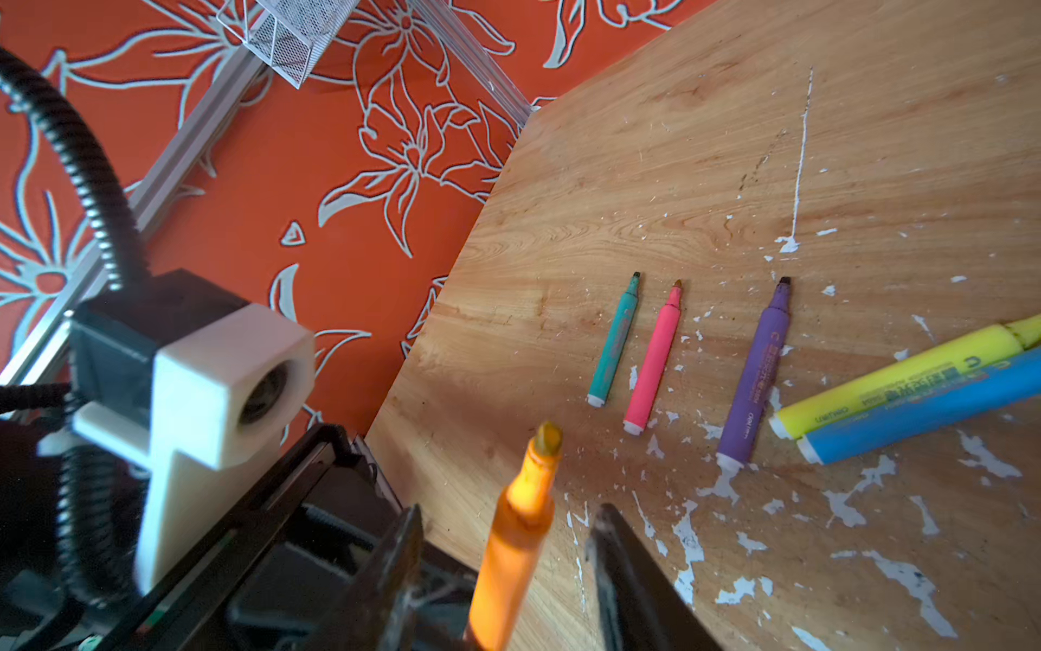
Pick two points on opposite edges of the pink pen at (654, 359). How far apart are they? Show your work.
True size: about 12.3 cm
Edges: (631, 434), (680, 280)
Size in pixels = sqrt((680 - 631)^2 + (434 - 280)^2) = 162 px
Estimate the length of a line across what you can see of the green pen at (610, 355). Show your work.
True size: about 12.3 cm
Edges: (593, 406), (639, 272)
Size in pixels = sqrt((639 - 593)^2 + (406 - 272)^2) = 142 px
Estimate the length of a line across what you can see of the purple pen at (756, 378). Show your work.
True size: about 11.9 cm
Edges: (731, 460), (788, 277)
Size in pixels = sqrt((788 - 731)^2 + (460 - 277)^2) = 192 px
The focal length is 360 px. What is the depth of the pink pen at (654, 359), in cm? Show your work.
Depth = focal length * true size / size in pixels = 360 * 12.3 / 162 = 27.3 cm
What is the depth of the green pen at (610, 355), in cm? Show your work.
Depth = focal length * true size / size in pixels = 360 * 12.3 / 142 = 31.2 cm
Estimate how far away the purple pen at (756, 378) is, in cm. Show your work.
Depth = focal length * true size / size in pixels = 360 * 11.9 / 192 = 22.3 cm
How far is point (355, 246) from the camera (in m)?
0.667
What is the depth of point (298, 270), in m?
0.619
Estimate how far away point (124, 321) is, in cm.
8.4
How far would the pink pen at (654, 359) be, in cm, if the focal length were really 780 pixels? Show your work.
Depth = focal length * true size / size in pixels = 780 * 12.3 / 162 = 59.2 cm
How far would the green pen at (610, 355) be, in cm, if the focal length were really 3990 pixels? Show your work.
Depth = focal length * true size / size in pixels = 3990 * 12.3 / 142 = 345.6 cm
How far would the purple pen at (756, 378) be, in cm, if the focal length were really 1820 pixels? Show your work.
Depth = focal length * true size / size in pixels = 1820 * 11.9 / 192 = 112.8 cm
